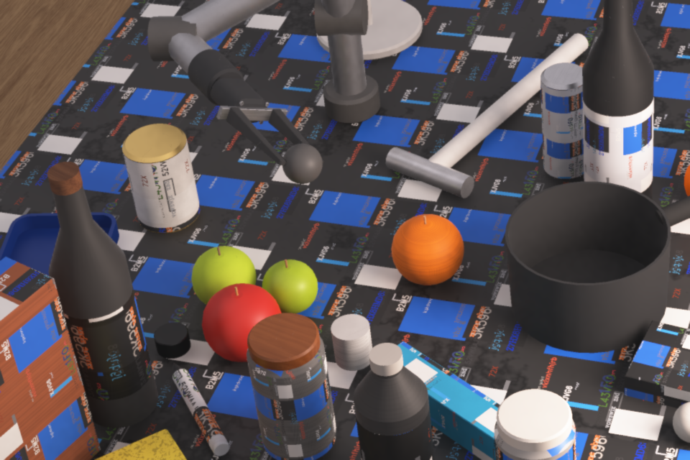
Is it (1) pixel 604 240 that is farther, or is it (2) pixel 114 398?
(1) pixel 604 240

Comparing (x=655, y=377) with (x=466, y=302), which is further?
(x=466, y=302)

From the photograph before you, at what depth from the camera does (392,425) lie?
1.55 m

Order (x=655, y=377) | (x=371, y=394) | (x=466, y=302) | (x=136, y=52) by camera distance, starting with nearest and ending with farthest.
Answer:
(x=371, y=394), (x=655, y=377), (x=466, y=302), (x=136, y=52)

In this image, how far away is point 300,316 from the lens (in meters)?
1.64

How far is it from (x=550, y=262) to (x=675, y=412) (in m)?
0.28

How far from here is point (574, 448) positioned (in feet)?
4.98

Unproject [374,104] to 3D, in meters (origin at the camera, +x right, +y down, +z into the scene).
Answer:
(0.037, -0.156, 2.120)

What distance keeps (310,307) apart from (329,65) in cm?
47.8

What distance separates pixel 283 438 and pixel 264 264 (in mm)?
320

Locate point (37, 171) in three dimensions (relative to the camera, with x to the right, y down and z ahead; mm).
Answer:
(-381, -72, 2112)

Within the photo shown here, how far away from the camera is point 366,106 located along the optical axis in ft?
6.92

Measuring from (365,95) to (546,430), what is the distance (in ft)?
2.36

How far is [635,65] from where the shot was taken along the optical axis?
1796 millimetres

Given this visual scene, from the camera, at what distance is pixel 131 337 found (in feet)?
5.54

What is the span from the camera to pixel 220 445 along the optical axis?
1691 mm

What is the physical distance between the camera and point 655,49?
7.164ft
